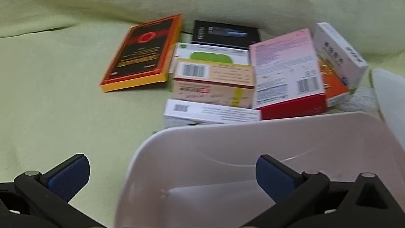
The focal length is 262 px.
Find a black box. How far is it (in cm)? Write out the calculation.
Position in the image: (224, 33)
Opposite edges: (193, 31), (259, 39)
Size in pixels = √((259 − 193)² + (39 − 31)²) = 66 px
True size ≈ 11.9 cm
Distance = focal length × true size / size in pixels = 262 × 11.9 / 66 = 47.2 cm
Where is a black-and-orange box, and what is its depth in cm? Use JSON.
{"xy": [143, 53], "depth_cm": 41.7}
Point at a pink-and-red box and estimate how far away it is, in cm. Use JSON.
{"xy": [286, 73], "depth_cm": 33.2}
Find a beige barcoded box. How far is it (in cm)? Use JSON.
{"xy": [213, 81], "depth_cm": 31.9}
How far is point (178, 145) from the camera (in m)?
0.227
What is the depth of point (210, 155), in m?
0.247
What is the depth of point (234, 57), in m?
0.404
